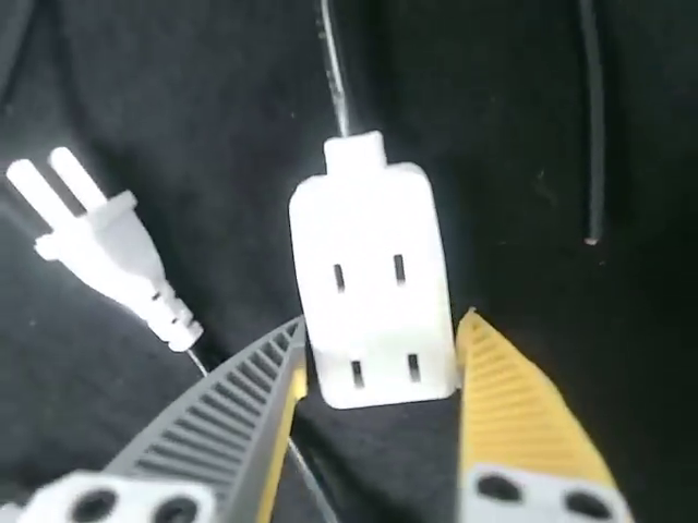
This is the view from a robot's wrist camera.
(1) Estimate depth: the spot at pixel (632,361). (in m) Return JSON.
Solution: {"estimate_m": 0.116}
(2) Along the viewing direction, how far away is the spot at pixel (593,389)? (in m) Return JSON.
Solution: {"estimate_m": 0.119}
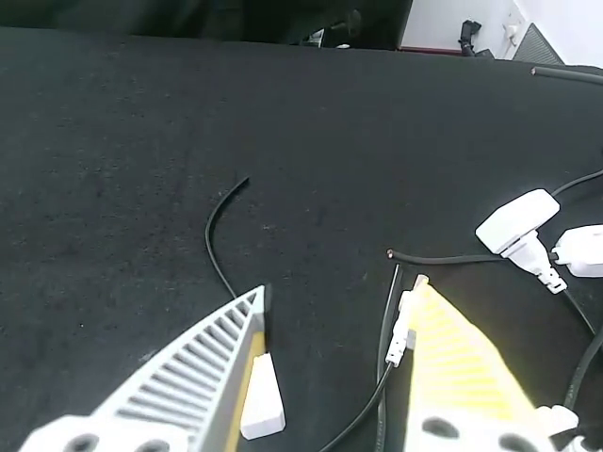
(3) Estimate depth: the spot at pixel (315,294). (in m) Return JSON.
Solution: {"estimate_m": 0.248}
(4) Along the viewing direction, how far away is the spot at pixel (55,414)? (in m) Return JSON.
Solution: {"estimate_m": 0.203}
